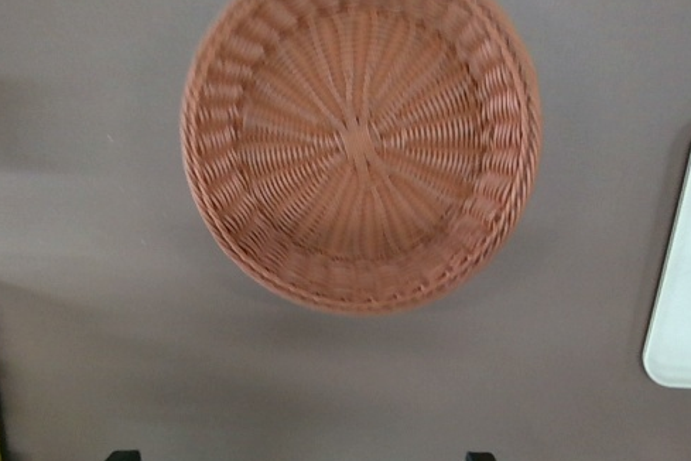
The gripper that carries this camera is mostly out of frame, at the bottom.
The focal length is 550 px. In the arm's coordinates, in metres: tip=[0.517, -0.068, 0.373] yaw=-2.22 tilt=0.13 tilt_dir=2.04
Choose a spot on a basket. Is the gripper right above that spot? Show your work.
Basket: at (362, 101)
Spot straight below the gripper: (354, 232)
Gap right in the picture: about 0.009 m
Gap up in the picture: about 0.116 m
Picture right, in the arm's axes = (cos(yaw), sin(yaw)) = (cos(-2.22), sin(-2.22)) = (-0.605, -0.797)
Picture up, in the arm's axes = (-sin(yaw), cos(yaw)) = (0.797, -0.605)
Move = gap right * picture right + gap up * picture up = 0.009 * (-0.605, -0.797) + 0.116 * (0.797, -0.605) = (0.087, -0.077) m
New position = tip + move = (0.517, -0.068) + (0.087, -0.077) = (0.604, -0.145) m
Distance to move = sqrt(0.087^2 + (-0.077)^2) = 0.116 m
Lined up (within 0.02 m)? 0.116 >= 0.02, so no
